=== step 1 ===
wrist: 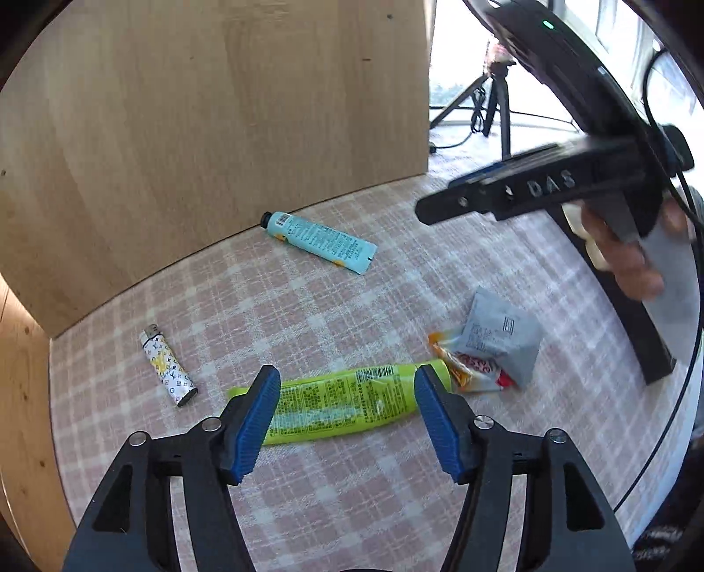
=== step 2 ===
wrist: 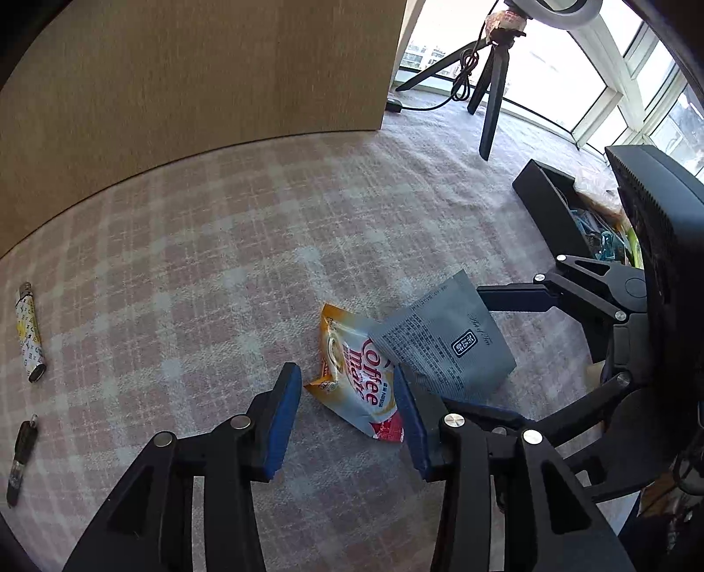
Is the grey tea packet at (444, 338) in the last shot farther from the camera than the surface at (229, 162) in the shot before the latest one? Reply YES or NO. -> NO.
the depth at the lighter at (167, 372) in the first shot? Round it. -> Approximately 17 cm.
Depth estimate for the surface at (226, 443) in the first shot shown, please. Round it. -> Approximately 7 cm.
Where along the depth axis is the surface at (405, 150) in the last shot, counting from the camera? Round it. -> Approximately 23 cm.
